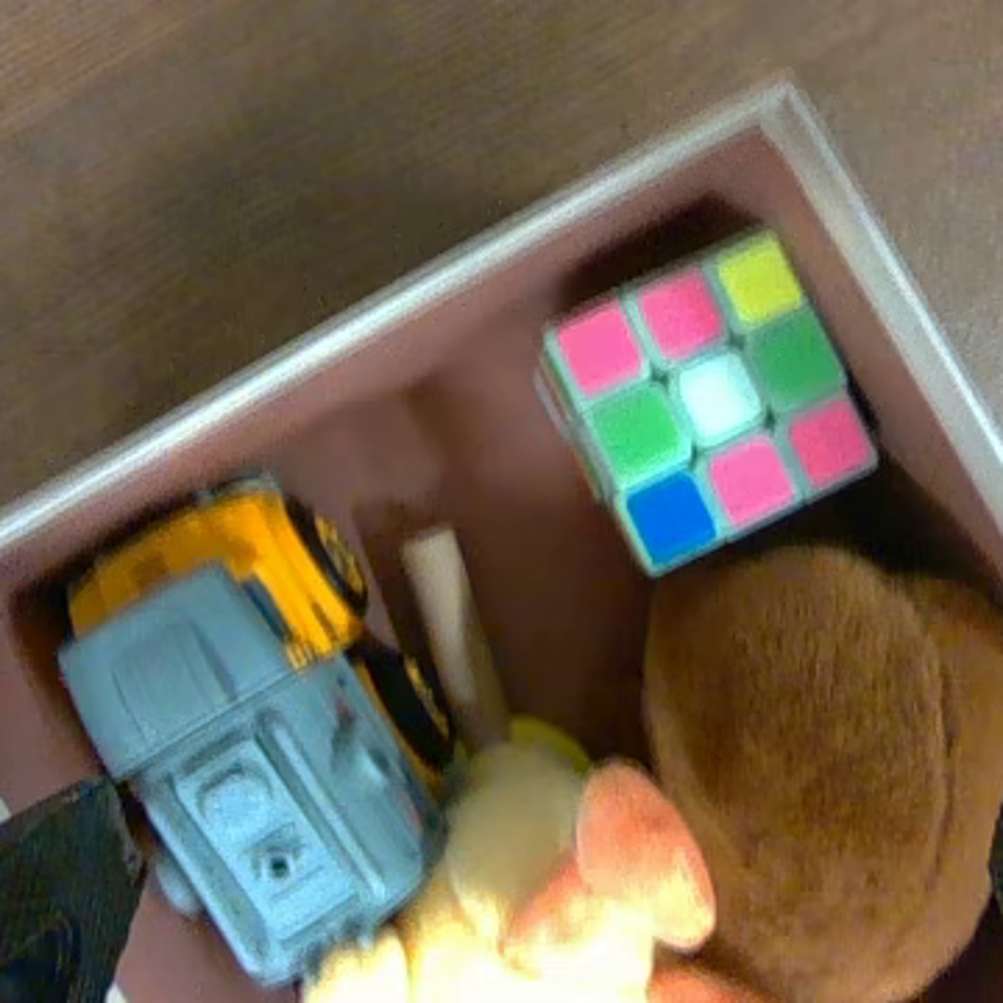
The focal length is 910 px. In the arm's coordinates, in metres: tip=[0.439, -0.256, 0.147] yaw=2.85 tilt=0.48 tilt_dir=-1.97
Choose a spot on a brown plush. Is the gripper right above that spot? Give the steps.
Brown plush: at (834, 670)
Going straight down, the gripper lands at: (537, 637)
Gap right in the image ~ 0.056 m
Gap up in the image ~ 0.004 m
Image right, in the arm's axes = (cos(yaw), sin(yaw)) = (cos(2.85), sin(2.85)) = (-0.958, 0.287)
Image up, in the arm's axes = (-sin(yaw), cos(yaw)) = (-0.287, -0.958)
Move = gap right * image right + gap up * image up = 0.056 * (-0.958, 0.287) + 0.004 * (-0.287, -0.958) = (-0.055, 0.012) m
Target = tip + move = (0.439, -0.256) + (-0.055, 0.012) = (0.384, -0.244) m
Length of the move = sqrt((-0.055)**2 + 0.012**2) = 0.056 m
Lined up (within 0.02 m)? 0.056 >= 0.02, so no
